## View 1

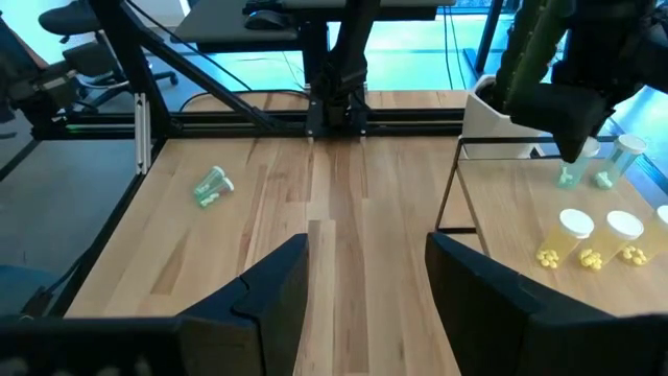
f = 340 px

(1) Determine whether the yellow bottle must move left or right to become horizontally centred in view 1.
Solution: left
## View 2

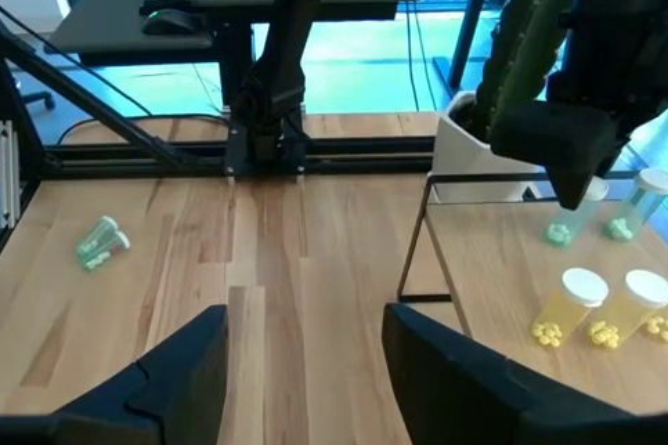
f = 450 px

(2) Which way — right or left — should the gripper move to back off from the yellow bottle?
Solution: left
